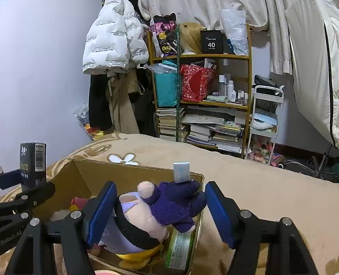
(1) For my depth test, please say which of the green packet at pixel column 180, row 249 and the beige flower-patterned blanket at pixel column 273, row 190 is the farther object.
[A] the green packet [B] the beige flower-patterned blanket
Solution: B
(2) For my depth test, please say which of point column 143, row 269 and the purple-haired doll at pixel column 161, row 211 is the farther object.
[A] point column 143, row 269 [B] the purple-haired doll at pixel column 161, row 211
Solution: A
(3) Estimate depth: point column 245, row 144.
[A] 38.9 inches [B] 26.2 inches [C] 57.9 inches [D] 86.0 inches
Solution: A
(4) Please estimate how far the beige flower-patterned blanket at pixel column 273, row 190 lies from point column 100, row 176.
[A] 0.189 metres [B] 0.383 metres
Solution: B
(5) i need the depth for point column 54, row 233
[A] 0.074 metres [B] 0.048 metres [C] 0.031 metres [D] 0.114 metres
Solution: B
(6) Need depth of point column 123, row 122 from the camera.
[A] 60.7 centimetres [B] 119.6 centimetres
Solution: B
